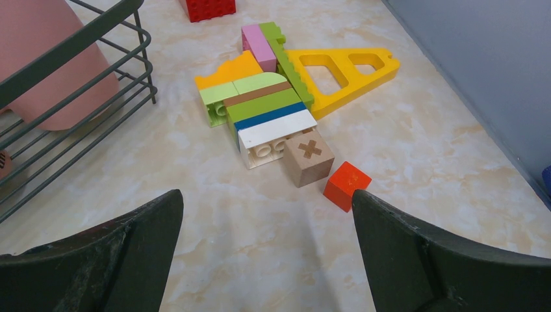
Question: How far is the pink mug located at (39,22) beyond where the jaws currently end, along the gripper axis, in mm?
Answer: 96

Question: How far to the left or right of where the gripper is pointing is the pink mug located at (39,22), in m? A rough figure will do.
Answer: left by 0.14

